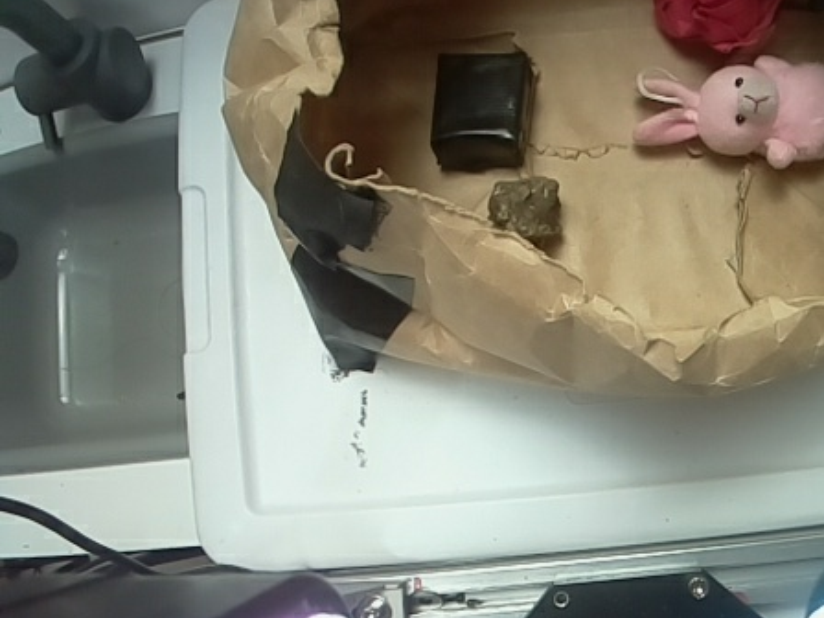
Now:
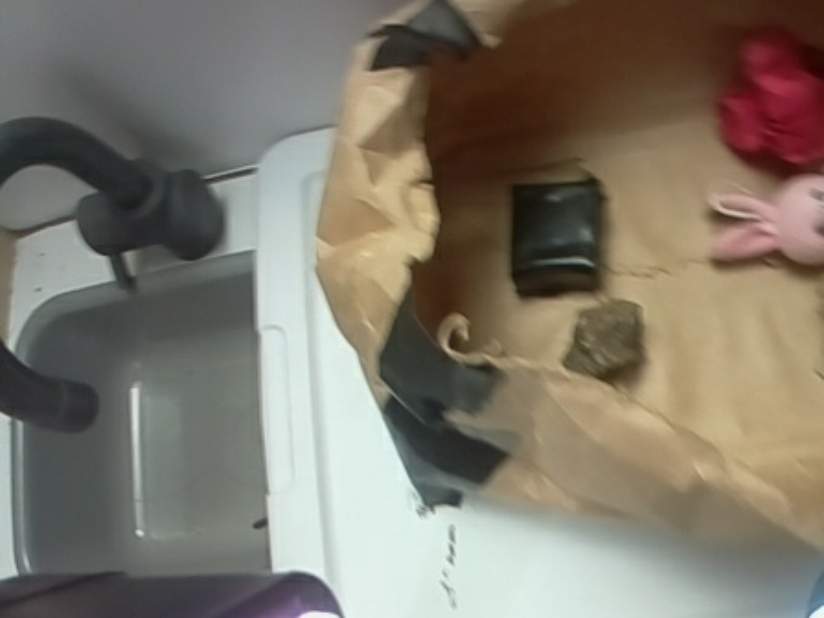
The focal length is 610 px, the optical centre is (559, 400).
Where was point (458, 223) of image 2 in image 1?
[385, 92]
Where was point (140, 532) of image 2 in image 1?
[65, 399]
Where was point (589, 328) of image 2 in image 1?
[502, 198]
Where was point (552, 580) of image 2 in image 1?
[459, 445]
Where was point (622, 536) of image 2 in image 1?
[528, 406]
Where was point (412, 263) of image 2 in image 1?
[307, 94]
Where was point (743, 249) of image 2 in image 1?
[664, 134]
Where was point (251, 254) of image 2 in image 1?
[175, 116]
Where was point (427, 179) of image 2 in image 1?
[334, 22]
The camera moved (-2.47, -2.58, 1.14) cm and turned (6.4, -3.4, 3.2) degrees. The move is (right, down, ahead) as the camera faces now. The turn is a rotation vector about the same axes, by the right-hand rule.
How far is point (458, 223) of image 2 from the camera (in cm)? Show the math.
In image 1: (385, 92)
Lens distortion: too large to triangulate
Depth by eye ≈ 30.4 cm
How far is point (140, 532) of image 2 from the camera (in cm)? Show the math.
In image 1: (65, 399)
Lens distortion: too large to triangulate
Depth by eye ≈ 36.6 cm
